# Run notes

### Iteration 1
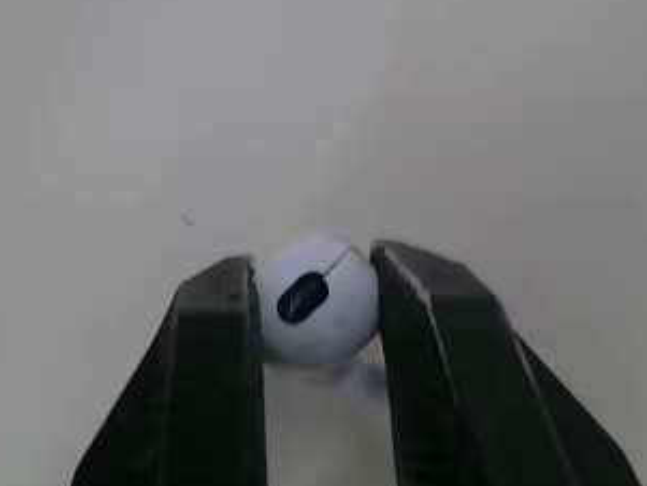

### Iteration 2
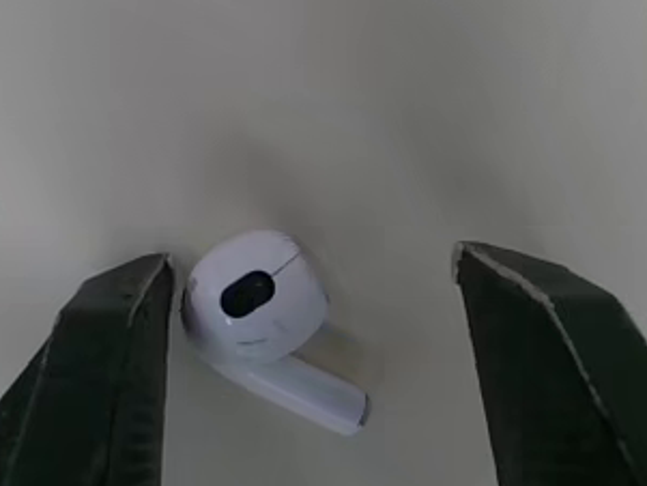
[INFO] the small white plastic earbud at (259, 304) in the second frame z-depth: 96 millimetres
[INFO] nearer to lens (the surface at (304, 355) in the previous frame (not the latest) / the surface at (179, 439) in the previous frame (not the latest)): the surface at (179, 439) in the previous frame (not the latest)
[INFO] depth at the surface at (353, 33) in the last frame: 100 millimetres
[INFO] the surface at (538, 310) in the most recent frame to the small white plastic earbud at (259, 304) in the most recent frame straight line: 32 millimetres
